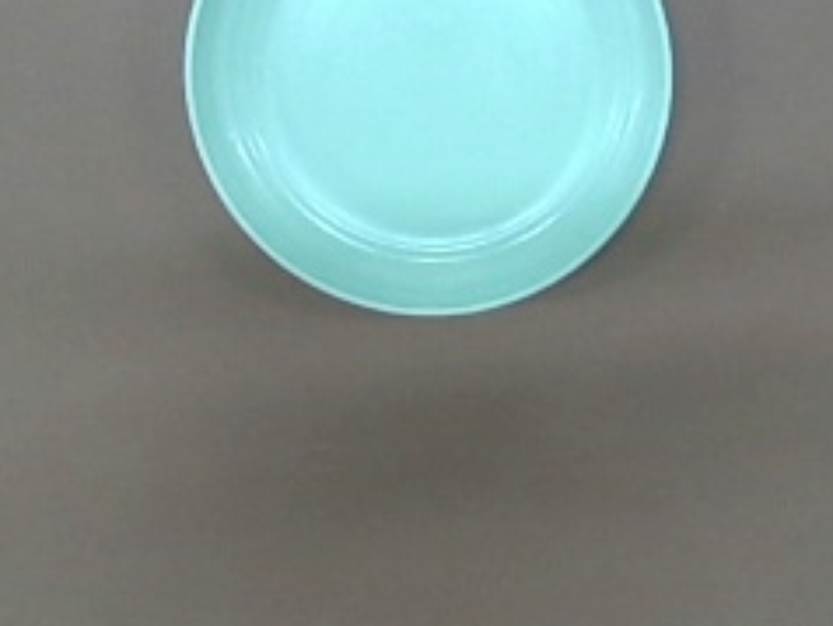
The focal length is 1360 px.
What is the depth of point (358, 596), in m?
0.616
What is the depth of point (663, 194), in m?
0.581
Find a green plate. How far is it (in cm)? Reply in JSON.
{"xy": [428, 68], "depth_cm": 57.1}
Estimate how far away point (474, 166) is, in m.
0.576
